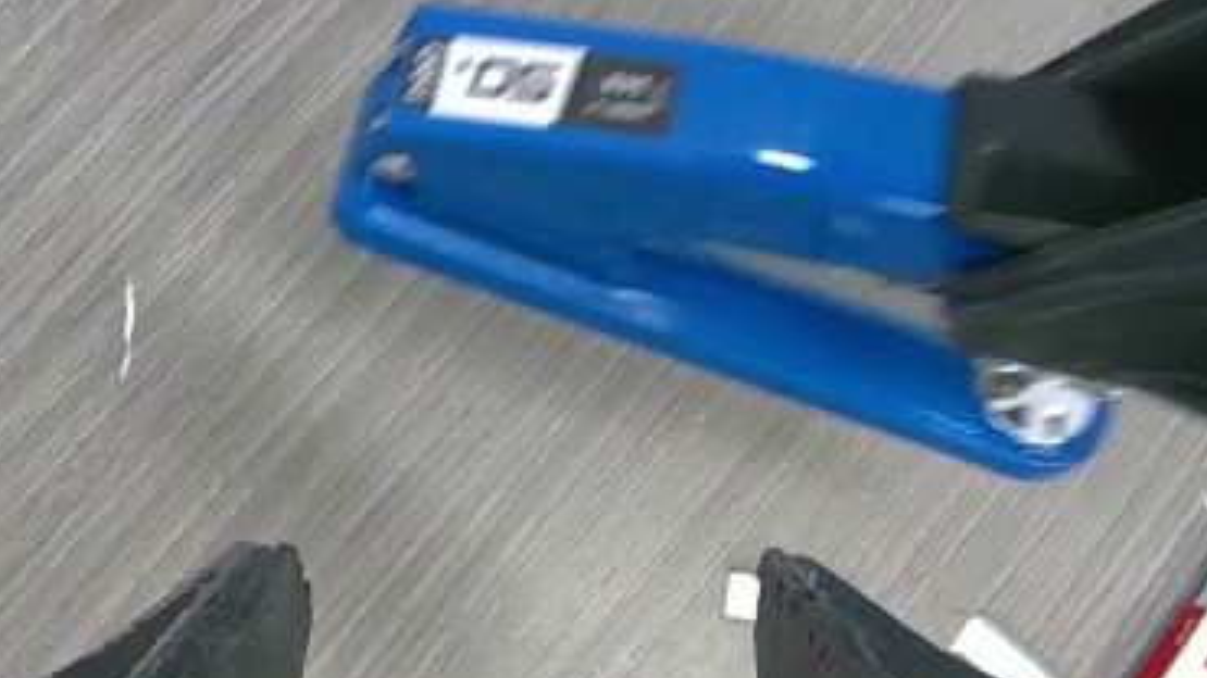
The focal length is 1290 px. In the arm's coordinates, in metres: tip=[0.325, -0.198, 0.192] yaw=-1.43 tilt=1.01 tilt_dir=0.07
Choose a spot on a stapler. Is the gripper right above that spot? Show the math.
Stapler: at (719, 206)
Where the gripper would land: (448, 583)
Offset right in the picture ≈ 0.031 m
Offset up in the picture ≈ 0.054 m
Picture right, in the arm's axes = (cos(yaw), sin(yaw)) = (cos(-1.43), sin(-1.43)) = (0.140, -0.990)
Picture up, in the arm's axes = (-sin(yaw), cos(yaw)) = (0.990, 0.140)
Move = offset right × picture right + offset up × picture up = 0.031 × (0.140, -0.990) + 0.054 × (0.990, 0.140) = (0.058, -0.023) m
New position = tip + move = (0.325, -0.198) + (0.058, -0.023) = (0.383, -0.221) m
Length of the move = √(0.058² + (-0.023)²) = 0.062 m
Lined up (within 0.02 m)? 0.062 ≥ 0.02, so no
